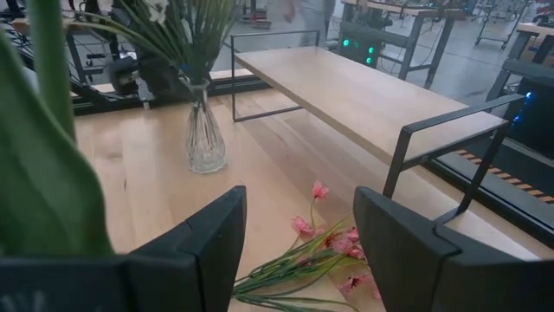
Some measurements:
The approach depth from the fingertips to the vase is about 331 mm.
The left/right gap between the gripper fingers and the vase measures 125 mm left.
